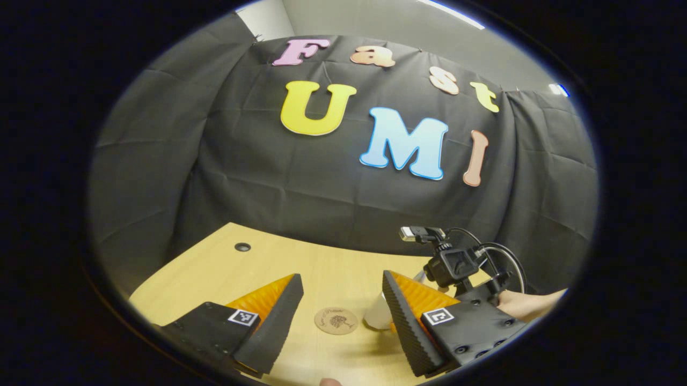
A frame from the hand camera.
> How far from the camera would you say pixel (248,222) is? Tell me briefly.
Close to 778 mm.
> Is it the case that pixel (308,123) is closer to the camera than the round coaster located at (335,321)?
No.
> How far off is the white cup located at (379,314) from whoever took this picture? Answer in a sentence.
The depth is 289 mm.
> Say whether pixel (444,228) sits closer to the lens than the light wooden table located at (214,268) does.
No.
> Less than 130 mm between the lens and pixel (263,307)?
Yes.
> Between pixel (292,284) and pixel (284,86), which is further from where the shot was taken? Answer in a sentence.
Pixel (284,86) is deeper.
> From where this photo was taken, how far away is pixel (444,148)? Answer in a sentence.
That's 736 mm.
